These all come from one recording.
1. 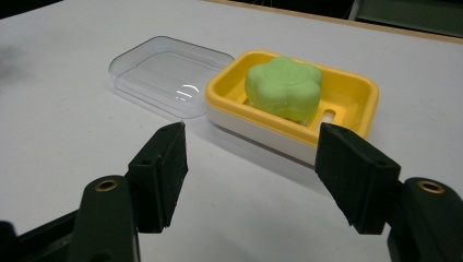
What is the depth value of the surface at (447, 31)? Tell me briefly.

The surface at (447, 31) lies at roughly 1.264m from the camera.

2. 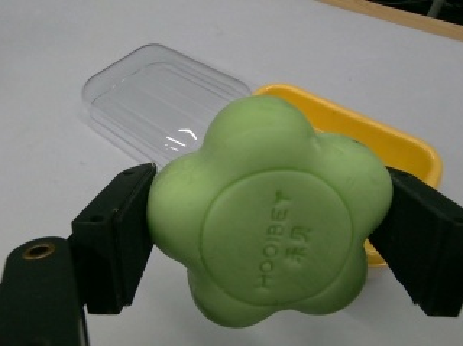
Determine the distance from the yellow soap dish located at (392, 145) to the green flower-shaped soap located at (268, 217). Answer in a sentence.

A string stretched from the yellow soap dish located at (392, 145) to the green flower-shaped soap located at (268, 217) would measure 0.163m.

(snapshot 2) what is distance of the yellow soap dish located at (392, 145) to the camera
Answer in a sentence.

The depth at the yellow soap dish located at (392, 145) is 0.199m.

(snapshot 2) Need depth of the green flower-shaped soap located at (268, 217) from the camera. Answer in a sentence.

The green flower-shaped soap located at (268, 217) is at a depth of 0.069m.

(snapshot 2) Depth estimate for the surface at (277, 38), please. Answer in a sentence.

The distance from the camera to the surface at (277, 38) is 0.330m.

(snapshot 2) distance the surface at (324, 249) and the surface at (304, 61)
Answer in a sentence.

In the real scene, the surface at (324, 249) and the surface at (304, 61) are separated by 0.269m, point to point.

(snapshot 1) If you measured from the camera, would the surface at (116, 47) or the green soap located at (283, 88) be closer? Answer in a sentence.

Comparing the surface at (116, 47) and the green soap located at (283, 88), the smaller distance from the camera belongs to the green soap located at (283, 88).

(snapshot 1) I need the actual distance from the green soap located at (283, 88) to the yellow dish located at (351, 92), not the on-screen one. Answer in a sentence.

The 3D distance between the green soap located at (283, 88) and the yellow dish located at (351, 92) comes to 0.073m.

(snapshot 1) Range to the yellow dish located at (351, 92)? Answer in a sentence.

The depth at the yellow dish located at (351, 92) is 0.210m.

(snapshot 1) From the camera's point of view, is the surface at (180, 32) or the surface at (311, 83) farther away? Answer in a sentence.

For the surface at (311, 83) versus the surface at (180, 32), the deeper object is the surface at (180, 32).

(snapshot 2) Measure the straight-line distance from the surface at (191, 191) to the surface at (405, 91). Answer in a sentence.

The surface at (405, 91) lies at a distance from the surface at (191, 191) of about 0.269m.

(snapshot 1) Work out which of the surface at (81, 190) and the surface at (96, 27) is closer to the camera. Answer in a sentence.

For the surface at (81, 190) versus the surface at (96, 27), closer to the camera is the surface at (81, 190).

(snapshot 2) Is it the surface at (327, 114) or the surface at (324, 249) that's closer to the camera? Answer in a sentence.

Of the two, the surface at (327, 114) and the surface at (324, 249), the one nearest the camera is the surface at (324, 249).

